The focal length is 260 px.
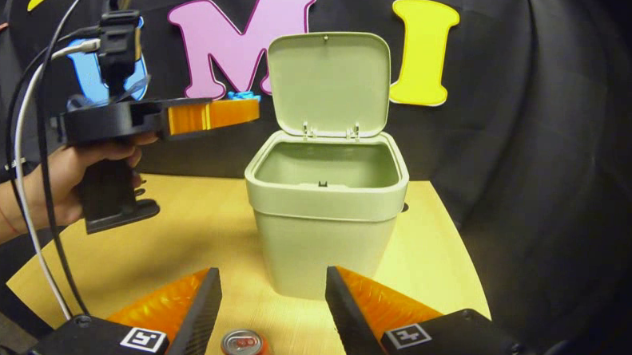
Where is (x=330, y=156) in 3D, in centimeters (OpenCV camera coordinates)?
(2.6, -4.1, 44.8)

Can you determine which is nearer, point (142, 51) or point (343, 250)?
point (343, 250)

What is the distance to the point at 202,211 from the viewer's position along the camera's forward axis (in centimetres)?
63.2

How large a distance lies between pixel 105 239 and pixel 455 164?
0.990 metres

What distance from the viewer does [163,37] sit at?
1.416ft

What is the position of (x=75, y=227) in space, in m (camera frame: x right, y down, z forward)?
(-0.702, 0.191, 0.498)

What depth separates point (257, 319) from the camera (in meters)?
0.353

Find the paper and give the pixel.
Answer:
(243, 96)

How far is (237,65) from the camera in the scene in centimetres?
49.6

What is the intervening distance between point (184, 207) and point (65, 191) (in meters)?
0.575

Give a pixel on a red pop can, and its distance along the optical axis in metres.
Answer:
(245, 347), 0.230 metres

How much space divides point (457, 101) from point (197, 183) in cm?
80.4

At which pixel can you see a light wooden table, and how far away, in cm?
(206, 243), 52.1 cm

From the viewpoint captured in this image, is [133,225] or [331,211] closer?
[331,211]

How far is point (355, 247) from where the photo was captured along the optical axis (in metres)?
0.299

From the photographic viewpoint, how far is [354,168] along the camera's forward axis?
0.463 meters

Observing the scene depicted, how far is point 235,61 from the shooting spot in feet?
1.602

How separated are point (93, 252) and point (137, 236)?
0.137 m

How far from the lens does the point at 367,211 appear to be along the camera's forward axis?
0.268 meters

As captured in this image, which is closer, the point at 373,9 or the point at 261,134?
the point at 373,9
